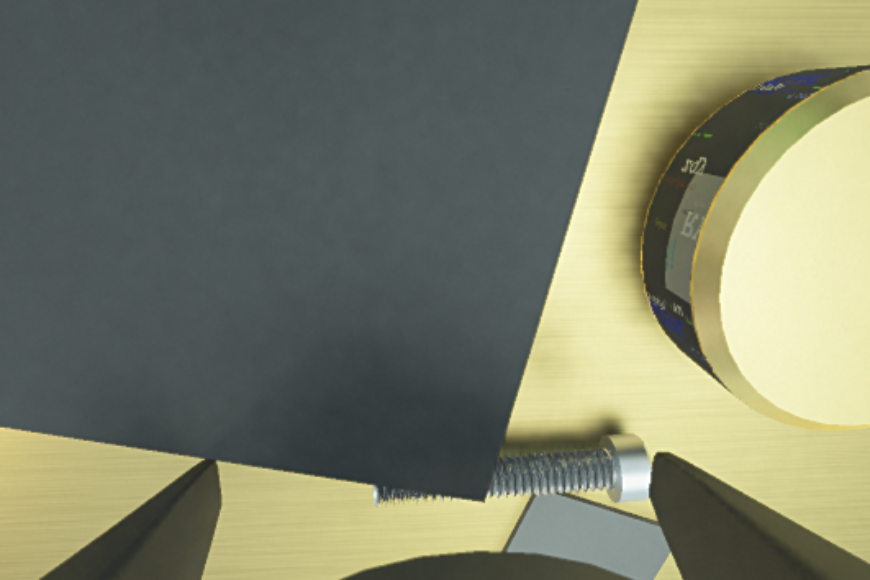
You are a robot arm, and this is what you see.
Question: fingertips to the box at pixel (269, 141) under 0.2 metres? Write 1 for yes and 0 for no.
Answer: 1

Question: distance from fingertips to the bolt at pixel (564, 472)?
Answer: 0.045 metres

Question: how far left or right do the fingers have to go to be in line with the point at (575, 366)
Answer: Right by 0.042 metres

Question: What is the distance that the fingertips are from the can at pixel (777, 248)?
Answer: 0.090 metres

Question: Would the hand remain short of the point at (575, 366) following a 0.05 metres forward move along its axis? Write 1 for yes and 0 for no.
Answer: 0

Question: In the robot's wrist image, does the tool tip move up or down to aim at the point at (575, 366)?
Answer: Up

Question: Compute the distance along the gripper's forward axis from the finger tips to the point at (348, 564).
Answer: 0.031 metres

